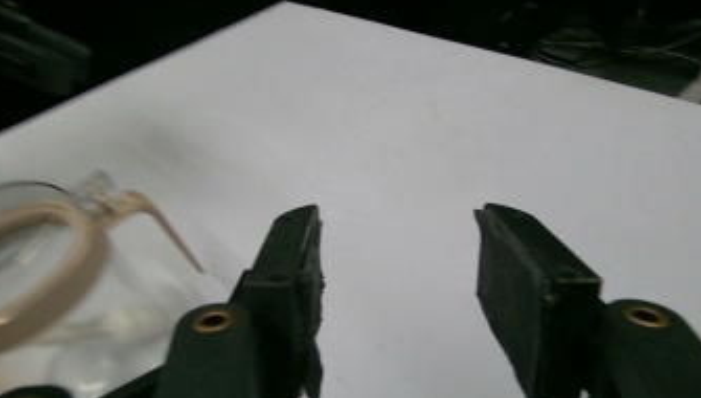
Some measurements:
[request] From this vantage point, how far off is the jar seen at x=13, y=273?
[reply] 7.9in
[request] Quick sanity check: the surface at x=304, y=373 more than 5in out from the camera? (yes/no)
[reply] no
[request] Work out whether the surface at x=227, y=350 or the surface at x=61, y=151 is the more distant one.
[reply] the surface at x=61, y=151
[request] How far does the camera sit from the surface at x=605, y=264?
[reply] 10.2in
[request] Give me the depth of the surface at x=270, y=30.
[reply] 23.2in
